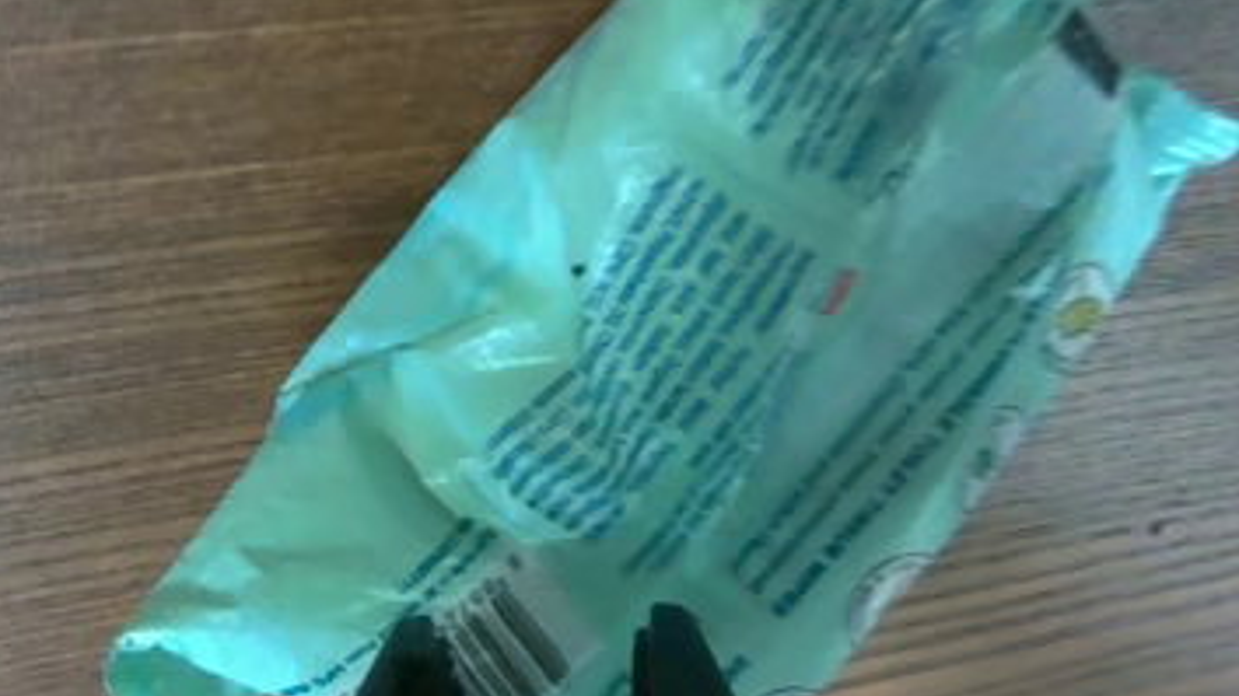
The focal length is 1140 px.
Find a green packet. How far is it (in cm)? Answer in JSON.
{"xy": [677, 382], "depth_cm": 10.9}
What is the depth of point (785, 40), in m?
0.098
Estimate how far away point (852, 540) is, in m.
0.116
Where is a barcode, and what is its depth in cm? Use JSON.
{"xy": [512, 669], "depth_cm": 11.1}
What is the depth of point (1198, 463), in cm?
18.6
